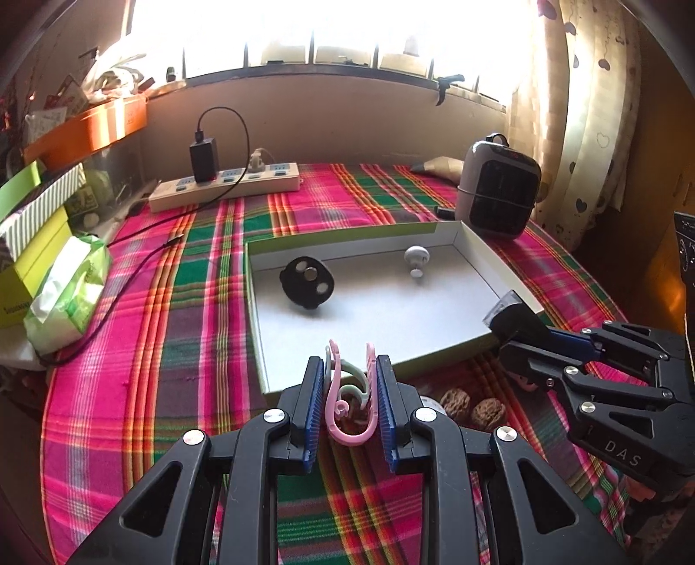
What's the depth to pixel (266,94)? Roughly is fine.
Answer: ~42 cm
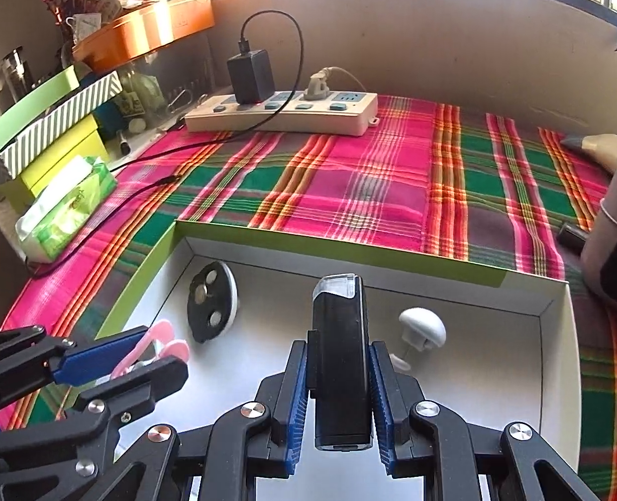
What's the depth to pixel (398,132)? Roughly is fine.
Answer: ~31 cm
